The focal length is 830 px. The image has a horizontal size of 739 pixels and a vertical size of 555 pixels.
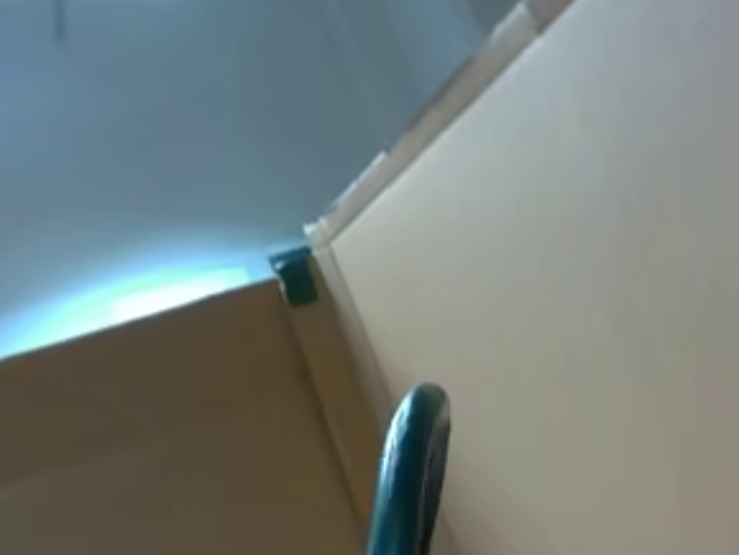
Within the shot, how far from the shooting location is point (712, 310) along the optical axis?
0.616 metres

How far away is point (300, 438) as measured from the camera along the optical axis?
1030 mm

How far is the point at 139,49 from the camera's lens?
8.898 feet

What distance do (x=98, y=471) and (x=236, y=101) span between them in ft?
6.536

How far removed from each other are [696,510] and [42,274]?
83.41 inches

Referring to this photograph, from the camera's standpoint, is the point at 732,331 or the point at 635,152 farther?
the point at 635,152

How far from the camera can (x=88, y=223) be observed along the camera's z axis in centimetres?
248.4

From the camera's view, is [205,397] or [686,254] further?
[205,397]

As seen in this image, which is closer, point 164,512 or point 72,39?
point 164,512

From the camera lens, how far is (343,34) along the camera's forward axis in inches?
117.84

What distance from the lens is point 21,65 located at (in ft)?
8.412

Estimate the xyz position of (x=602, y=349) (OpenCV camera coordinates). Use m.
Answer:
(0.207, 0.064, 0.730)

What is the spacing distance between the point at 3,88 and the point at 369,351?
1.905 m

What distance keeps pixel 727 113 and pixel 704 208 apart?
0.069 metres

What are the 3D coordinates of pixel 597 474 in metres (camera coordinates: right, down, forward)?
(0.216, 0.187, 0.768)

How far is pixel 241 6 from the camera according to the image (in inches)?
114.01

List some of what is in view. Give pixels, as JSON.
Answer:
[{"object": "lifted cable", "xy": [402, 500]}]

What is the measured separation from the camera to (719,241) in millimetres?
598
